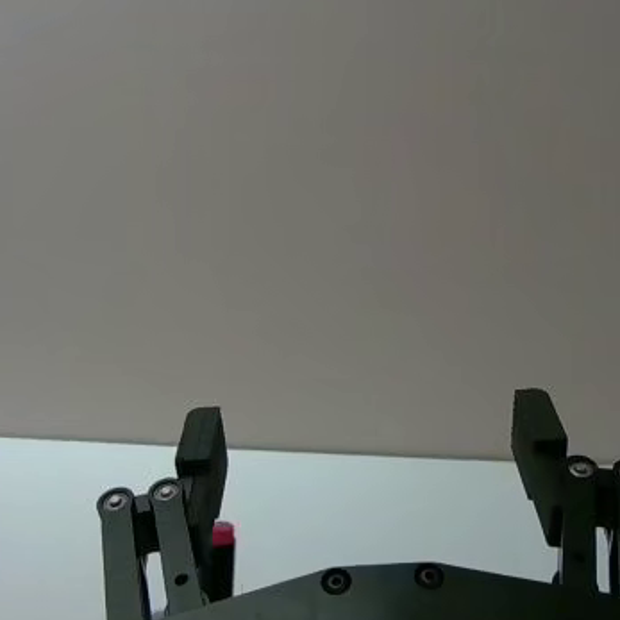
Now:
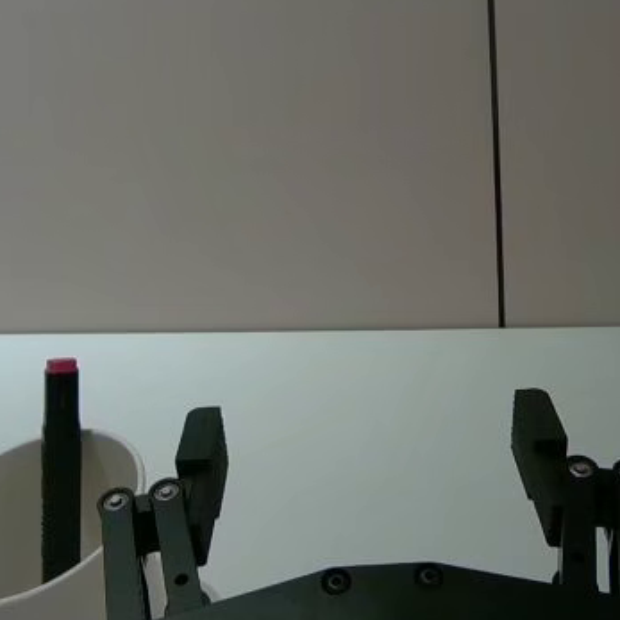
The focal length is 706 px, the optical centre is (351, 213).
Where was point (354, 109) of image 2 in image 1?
[491, 219]
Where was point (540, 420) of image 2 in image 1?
on the gripper
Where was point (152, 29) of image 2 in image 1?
[276, 133]
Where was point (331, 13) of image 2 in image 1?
[468, 116]
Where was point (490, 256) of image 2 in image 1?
out of view
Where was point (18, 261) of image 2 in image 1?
[124, 367]
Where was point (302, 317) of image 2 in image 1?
[423, 442]
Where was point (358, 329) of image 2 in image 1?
[486, 459]
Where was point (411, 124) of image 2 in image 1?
[555, 235]
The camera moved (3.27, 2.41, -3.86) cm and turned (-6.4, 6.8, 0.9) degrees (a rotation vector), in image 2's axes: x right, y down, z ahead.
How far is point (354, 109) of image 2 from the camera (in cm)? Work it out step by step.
In image 1: (491, 219)
Lens distortion: small
Corrected for the turn = (491, 219) rotated by (6.4, -6.8, -0.9) degrees = (405, 139)
Shift in x = 405 - 354 = 51 px
Pixels from centre = 405 - 351 = 54 px
Depth = (focal length * move right - pixels from centre * move ahead) / shift = (706 * 3.27 - 54 * (-3.86)) / 51 = (2308.62 - (-208.44)) / 51 = 2517.06 / 51 = 49.4 cm
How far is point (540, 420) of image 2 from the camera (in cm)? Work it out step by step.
In image 1: it moves with the camera, so can't triangulate
Depth by eye: about 16.5 cm
